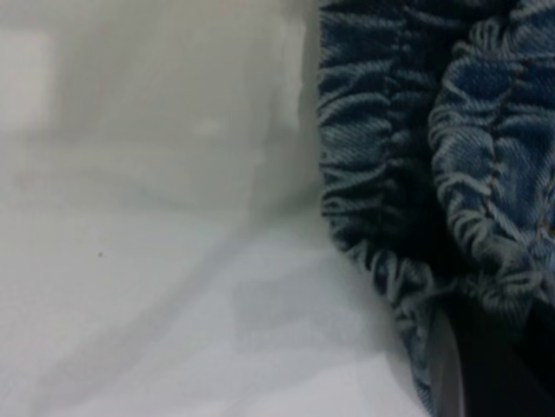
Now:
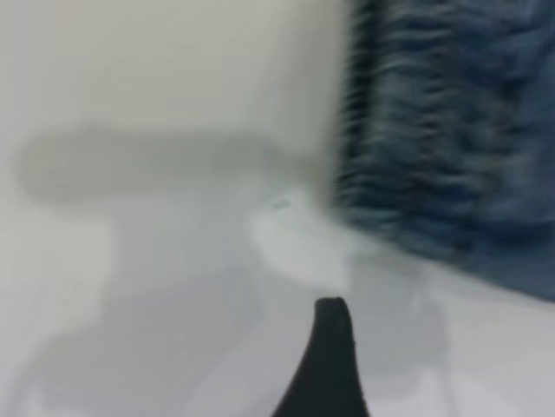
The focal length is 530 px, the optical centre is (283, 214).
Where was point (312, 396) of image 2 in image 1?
on the gripper
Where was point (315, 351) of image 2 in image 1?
on the gripper
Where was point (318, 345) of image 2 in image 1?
on the gripper
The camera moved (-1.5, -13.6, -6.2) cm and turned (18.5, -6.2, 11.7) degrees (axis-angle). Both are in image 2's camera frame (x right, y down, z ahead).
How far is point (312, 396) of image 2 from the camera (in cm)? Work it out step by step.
Match in image 1: it moves with the camera, so can't triangulate
Estimated depth ≈ 8.6 cm
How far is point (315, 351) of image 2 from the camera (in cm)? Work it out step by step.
Match in image 1: it moves with the camera, so can't triangulate
Estimated depth ≈ 10.0 cm
